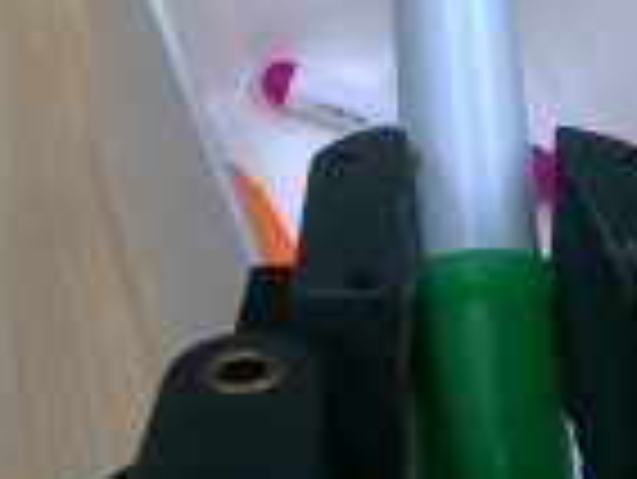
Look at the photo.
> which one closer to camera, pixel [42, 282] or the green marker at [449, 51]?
In the comparison between pixel [42, 282] and the green marker at [449, 51], the closer to the camera is the green marker at [449, 51].
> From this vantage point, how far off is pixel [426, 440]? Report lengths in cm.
Pixel [426, 440] lies at roughly 9.6 cm from the camera.
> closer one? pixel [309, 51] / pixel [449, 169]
Out of pixel [309, 51] and pixel [449, 169], closest to the camera is pixel [449, 169].
